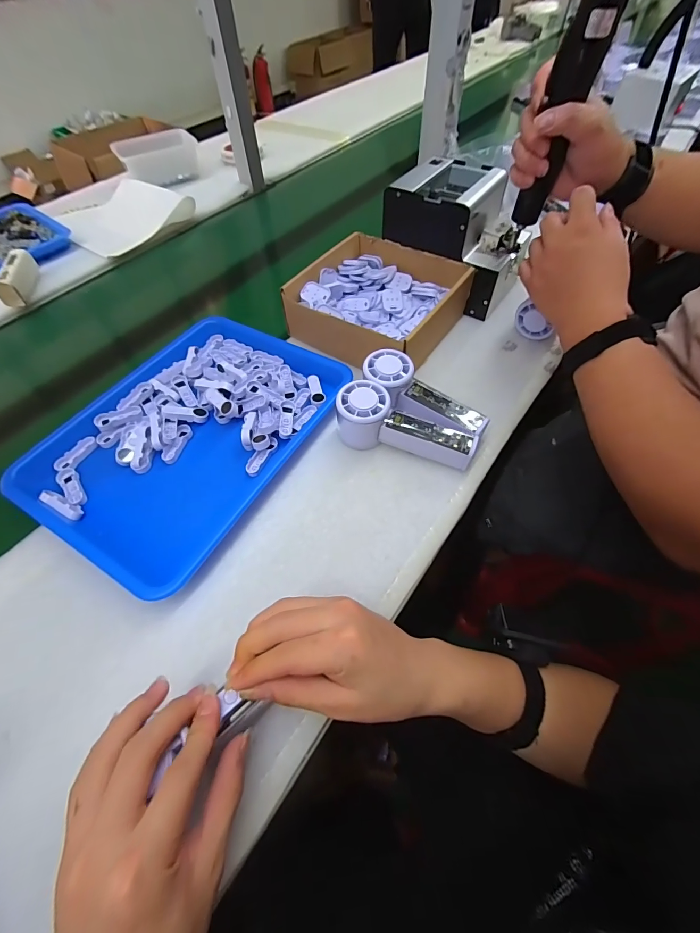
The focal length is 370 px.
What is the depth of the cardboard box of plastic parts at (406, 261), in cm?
52.8
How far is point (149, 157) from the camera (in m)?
0.811
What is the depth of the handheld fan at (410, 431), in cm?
41.0
